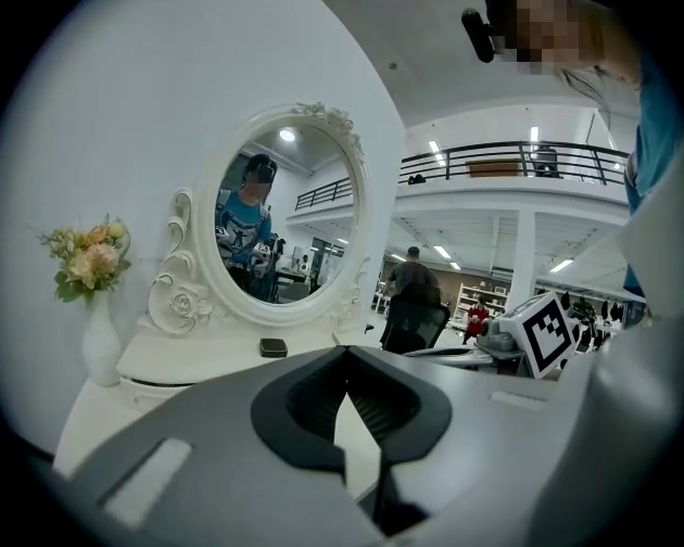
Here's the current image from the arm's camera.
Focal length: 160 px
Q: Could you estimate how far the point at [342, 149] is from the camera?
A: around 0.492 m
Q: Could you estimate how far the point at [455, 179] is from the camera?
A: around 1.962 m
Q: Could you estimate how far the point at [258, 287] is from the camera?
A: around 0.416 m
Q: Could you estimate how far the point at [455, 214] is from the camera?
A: around 2.226 m
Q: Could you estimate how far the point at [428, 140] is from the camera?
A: around 3.416 m
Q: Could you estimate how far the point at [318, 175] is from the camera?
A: around 0.471 m
